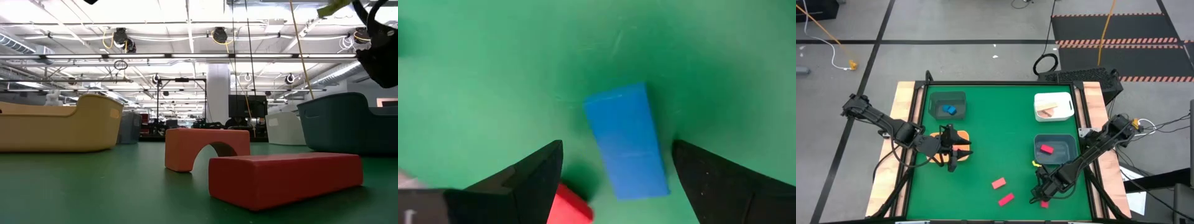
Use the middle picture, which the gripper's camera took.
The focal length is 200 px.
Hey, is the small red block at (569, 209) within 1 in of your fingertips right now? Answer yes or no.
no
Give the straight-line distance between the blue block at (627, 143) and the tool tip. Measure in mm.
8 mm
